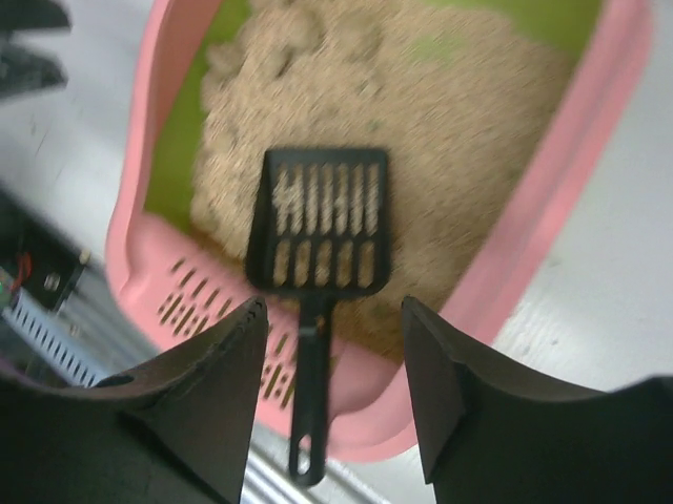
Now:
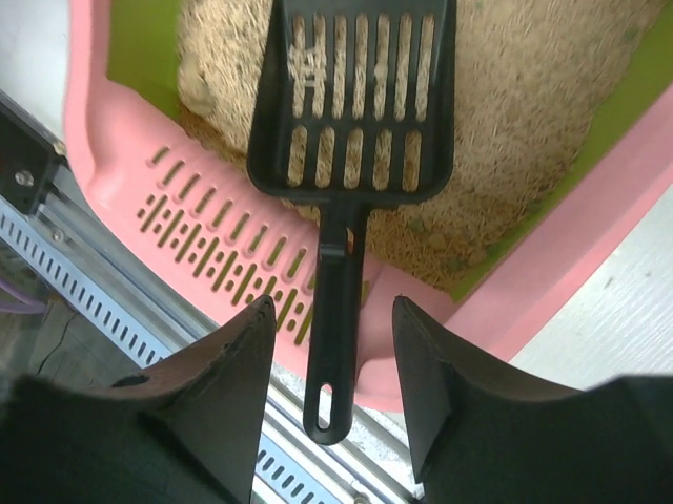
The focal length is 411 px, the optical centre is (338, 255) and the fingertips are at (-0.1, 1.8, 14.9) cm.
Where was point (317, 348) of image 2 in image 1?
[298, 407]
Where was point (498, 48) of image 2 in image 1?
[424, 183]
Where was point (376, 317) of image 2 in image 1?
[343, 382]
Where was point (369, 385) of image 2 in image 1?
[339, 437]
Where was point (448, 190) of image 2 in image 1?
[396, 285]
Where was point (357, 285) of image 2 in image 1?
[326, 359]
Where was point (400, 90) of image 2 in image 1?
[356, 214]
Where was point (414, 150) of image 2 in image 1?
[369, 256]
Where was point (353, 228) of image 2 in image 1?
[324, 314]
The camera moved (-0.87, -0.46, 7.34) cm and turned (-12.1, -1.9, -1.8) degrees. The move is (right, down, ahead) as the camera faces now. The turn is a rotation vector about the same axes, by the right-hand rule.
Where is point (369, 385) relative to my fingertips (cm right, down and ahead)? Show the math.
In image 1: (339, 437)
Lens distortion: small
Without the rotation = (339, 437) rotated by (12.1, 1.9, 1.8) degrees = (348, 341)
Shift in y = 341 - 385 = -44 px
Pixels from centre = 341 - 255 = 86 px
Depth = (focal length · move down - pixels from centre · move ahead) / shift = (411 · (-0.46) - 86 · 7.34) / (-44) = (-189.06 - 631.24) / (-44) = -820.3 / (-44) = 18.6 cm
Right of the camera = (x - centre x) · depth / focal length = (369 - 338) · 18.6 / 411 = 1.4 cm
Down from the camera = (y - centre y) · depth / focal length = (385 - 255) · 18.6 / 411 = 5.9 cm
From the fingertips = (right, down, depth) - fingertips = (1.4, 5.9, 18.6) - (-0.1, 1.8, 14.9) = (1.5, 4.1, 3.7) cm
Between the fingers? no
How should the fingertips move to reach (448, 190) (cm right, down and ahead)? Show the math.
In image 1: (396, 285)
Lens distortion: small
Without the rotation = (396, 285) rotated by (12.1, 1.9, 1.8) degrees = (411, 200)
Shift in x = 411 - 448 = -37 px
Pixels from centre = 411 - 338 = 73 px
Depth = (focal length · move right - pixels from centre · move ahead) / shift = (411 · (-0.87) - 73 · 7.34) / (-37) = (-357.57 - 535.82) / (-37) = -893.39 / (-37) = 24.1 cm
Right of the camera = (x - centre x) · depth / focal length = (448 - 338) · 24.1 / 411 = 6.5 cm
Down from the camera = (y - centre y) · depth / focal length = (190 - 255) · 24.1 / 411 = -3.8 cm
From the fingertips = (right, down, depth) - fingertips = (6.5, -3.8, 24.1) - (-0.1, 1.8, 14.9) = (6.6, -5.6, 9.2) cm
Between the fingers? no
